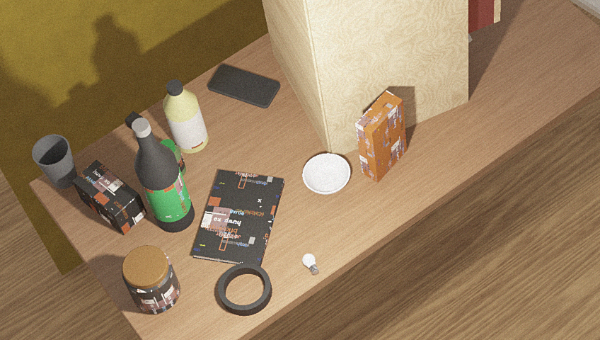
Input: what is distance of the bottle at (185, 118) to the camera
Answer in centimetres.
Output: 235 cm
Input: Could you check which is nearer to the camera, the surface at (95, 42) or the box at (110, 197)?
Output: the box at (110, 197)
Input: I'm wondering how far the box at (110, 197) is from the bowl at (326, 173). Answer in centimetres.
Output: 41 cm
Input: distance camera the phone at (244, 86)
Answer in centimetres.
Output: 251 cm
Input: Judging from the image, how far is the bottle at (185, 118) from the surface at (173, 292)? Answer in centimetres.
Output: 34 cm
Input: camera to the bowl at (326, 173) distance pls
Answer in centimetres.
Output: 237 cm
